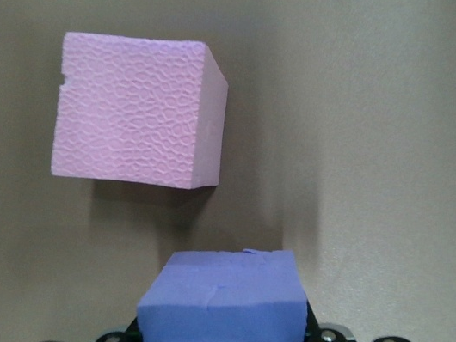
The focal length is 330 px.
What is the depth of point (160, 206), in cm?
19.9
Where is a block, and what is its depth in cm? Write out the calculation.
Location: (143, 100)
Edge pixels: (133, 181), (148, 39)
Size in pixels = √((148 − 133)² + (181 − 39)²) = 143 px
Physical size ≈ 5.9 cm
Depth = focal length × physical size / size in pixels = 330 × 5.9 / 143 = 13.6 cm
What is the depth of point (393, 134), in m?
0.189
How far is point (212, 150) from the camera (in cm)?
17.2
